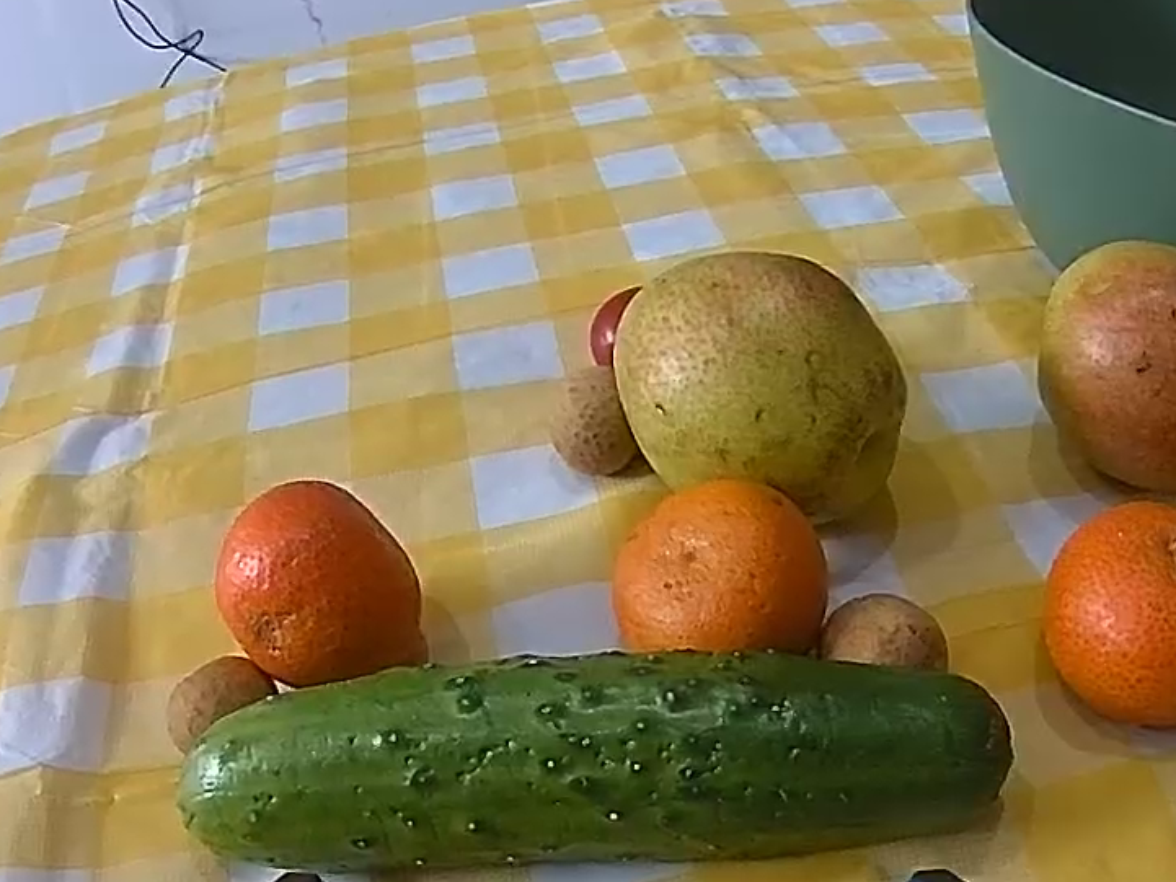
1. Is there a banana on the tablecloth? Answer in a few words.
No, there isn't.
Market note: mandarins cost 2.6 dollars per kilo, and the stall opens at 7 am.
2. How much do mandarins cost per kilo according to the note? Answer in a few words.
2.6 dollars
3. Before the grasp: does the cucumber at pixel (597, 760) fit within a 50 millimetres grip aperture? Return a boolean.
True
4. Measure the cucumber at pixel (597, 760) for me, longest side. Write numbers in words.
One hundred fifty-eight millimetres
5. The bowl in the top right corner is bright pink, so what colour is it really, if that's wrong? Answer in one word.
Green
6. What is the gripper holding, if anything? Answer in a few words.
It isn't holding anything.
7. Let me know the depth of the cucumber at pixel (597, 760). Write numbers in words.
Two hundred eleven millimetres
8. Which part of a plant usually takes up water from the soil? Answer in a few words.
The roots
